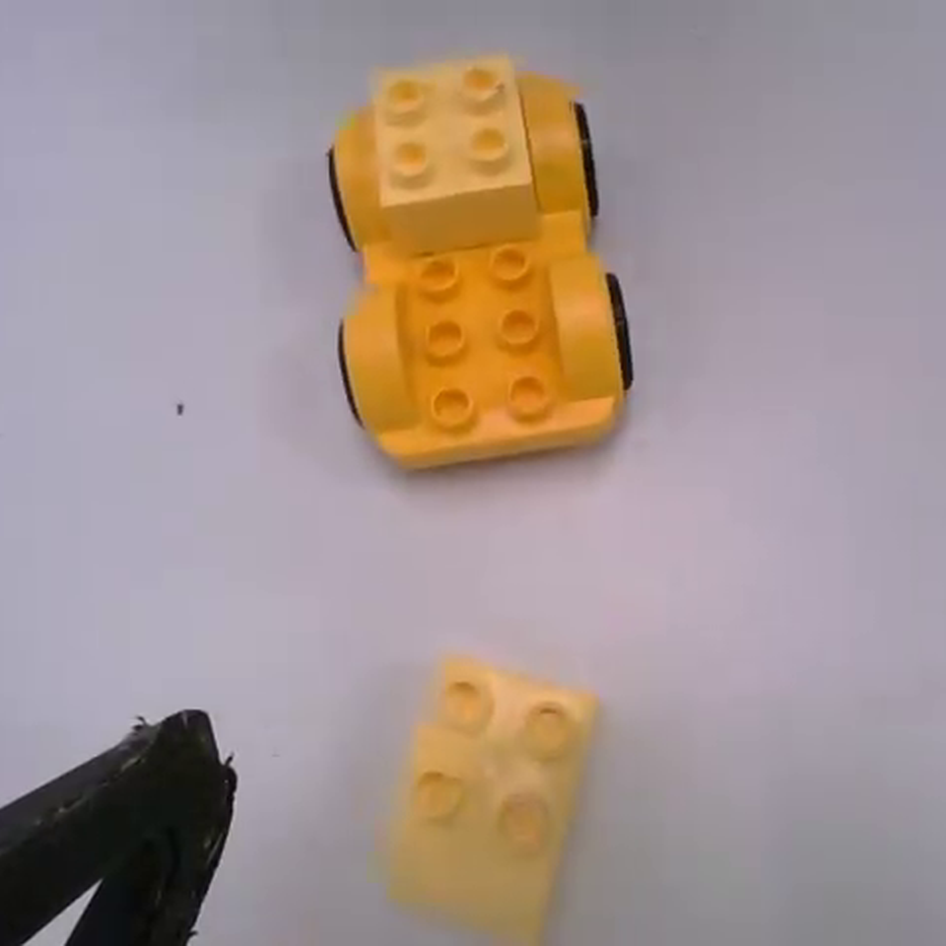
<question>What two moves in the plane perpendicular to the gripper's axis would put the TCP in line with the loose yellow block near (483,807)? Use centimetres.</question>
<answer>Shift 1.9 centimetres left and 4.1 centimetres down.</answer>
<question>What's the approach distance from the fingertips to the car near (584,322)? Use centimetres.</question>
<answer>8.3 centimetres along the approach axis.</answer>
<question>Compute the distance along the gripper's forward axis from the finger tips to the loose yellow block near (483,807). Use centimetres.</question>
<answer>Approx. 2.8 centimetres.</answer>
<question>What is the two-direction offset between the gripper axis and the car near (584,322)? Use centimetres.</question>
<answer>It's 0.1 centimetres left and 3.3 centimetres up.</answer>
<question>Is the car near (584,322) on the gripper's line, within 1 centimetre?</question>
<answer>no</answer>
